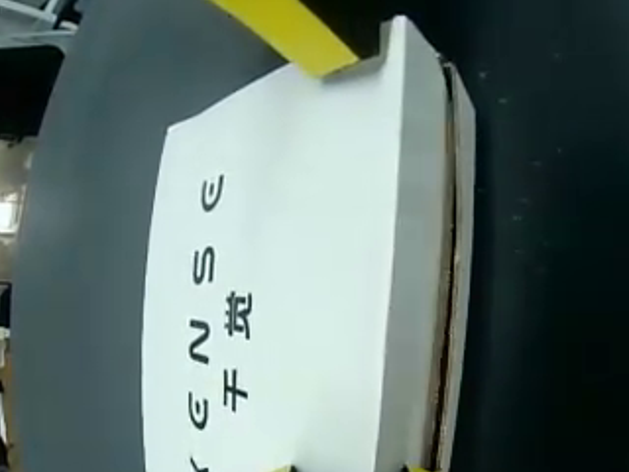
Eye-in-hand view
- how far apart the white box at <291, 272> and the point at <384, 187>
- 36mm.
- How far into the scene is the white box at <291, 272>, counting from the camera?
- 117mm.
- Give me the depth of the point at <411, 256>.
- 102mm.
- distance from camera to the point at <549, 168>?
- 134mm.
